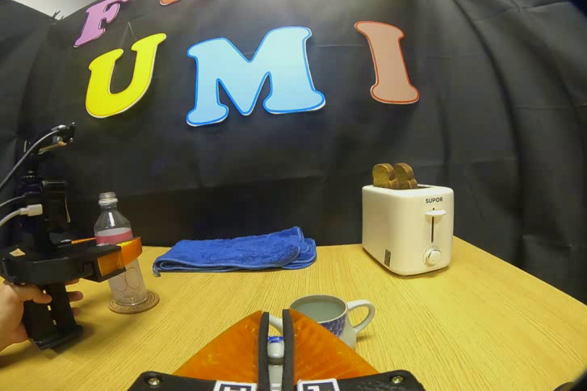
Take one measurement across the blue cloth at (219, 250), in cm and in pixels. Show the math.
True size ~ 34.5 cm
Edges: (161, 254), (315, 246)
Apparent size = sqrt((315 - 161)**2 + (254 - 246)**2) = 154 px
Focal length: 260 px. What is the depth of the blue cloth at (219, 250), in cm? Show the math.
Distance = focal length * true size / apparent size = 260 * 34.5 / 154 = 58.2 cm
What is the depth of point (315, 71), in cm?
58.1
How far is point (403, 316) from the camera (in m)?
0.271
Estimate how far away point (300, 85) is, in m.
0.586
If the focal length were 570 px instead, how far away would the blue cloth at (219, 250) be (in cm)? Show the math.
Distance = focal length * true size / apparent size = 570 * 34.5 / 154 = 127.7 cm
